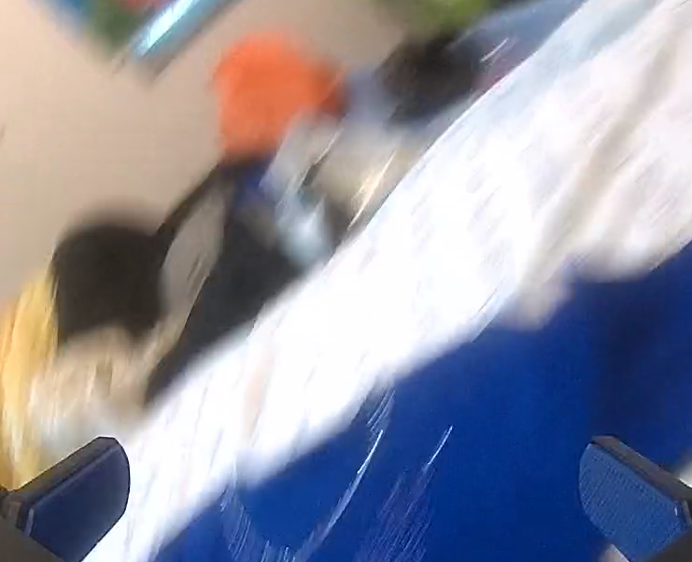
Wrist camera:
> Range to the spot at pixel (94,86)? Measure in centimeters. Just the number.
223.9
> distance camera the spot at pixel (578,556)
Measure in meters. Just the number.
0.272
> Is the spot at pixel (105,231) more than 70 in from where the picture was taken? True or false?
False
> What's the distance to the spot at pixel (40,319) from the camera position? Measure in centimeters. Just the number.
115.8
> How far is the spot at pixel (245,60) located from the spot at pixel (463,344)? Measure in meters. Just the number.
1.392
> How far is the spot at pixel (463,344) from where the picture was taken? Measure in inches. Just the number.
18.2
